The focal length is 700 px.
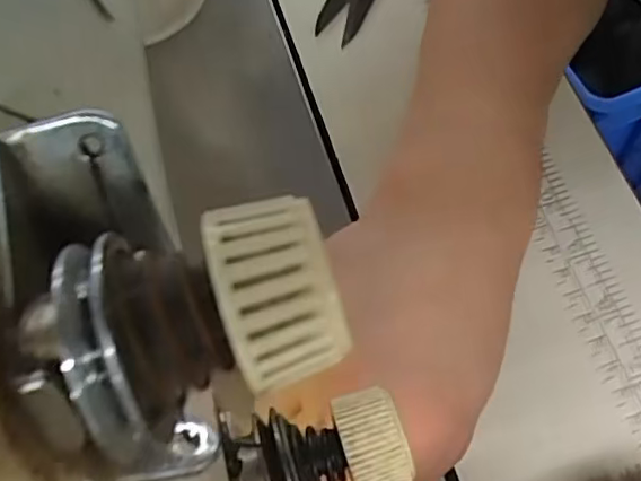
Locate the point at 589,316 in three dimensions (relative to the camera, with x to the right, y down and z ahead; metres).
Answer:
(0.106, 0.030, 0.268)

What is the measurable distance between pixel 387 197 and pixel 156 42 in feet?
0.566

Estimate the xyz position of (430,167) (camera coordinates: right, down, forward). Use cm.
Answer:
(3.9, -2.5, 24.0)

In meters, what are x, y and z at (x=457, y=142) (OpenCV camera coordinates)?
(0.049, -0.035, 0.245)

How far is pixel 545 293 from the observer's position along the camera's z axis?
10.81 inches

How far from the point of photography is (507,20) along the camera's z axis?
0.269 metres

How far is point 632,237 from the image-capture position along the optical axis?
28.3 centimetres

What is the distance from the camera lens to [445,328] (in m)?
0.209

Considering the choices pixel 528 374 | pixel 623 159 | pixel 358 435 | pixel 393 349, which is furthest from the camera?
pixel 623 159

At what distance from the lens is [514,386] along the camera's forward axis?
261 millimetres

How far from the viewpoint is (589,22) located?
0.287 m

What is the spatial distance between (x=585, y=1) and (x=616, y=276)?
0.378 feet

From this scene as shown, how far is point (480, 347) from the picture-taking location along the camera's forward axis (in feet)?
0.720

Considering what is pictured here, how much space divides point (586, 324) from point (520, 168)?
74 mm

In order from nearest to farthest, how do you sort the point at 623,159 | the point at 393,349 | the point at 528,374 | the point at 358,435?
1. the point at 358,435
2. the point at 393,349
3. the point at 528,374
4. the point at 623,159

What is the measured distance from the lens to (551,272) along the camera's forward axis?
27.8cm

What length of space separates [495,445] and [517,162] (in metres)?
0.103

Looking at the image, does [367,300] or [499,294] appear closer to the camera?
[367,300]

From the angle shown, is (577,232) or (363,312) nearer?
(363,312)

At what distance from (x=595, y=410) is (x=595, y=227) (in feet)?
0.248

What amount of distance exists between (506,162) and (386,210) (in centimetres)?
4.5

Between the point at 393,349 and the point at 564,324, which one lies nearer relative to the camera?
the point at 393,349

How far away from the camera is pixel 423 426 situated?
19.8 centimetres
